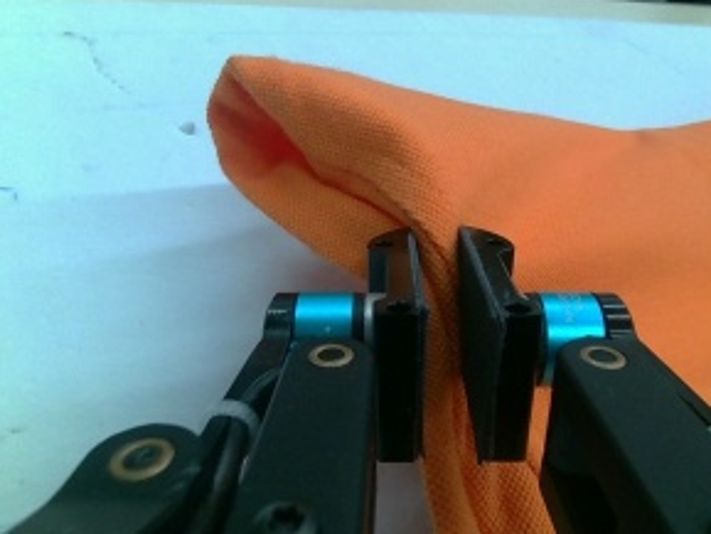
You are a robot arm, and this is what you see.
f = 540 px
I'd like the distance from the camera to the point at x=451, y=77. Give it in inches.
About 10.3 inches
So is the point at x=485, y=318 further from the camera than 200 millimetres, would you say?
No
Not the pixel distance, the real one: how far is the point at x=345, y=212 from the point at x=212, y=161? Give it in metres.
About 0.080 metres
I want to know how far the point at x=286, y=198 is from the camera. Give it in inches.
About 5.2 inches
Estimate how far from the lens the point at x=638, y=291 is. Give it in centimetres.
About 17.6 centimetres
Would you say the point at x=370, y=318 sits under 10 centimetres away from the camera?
Yes
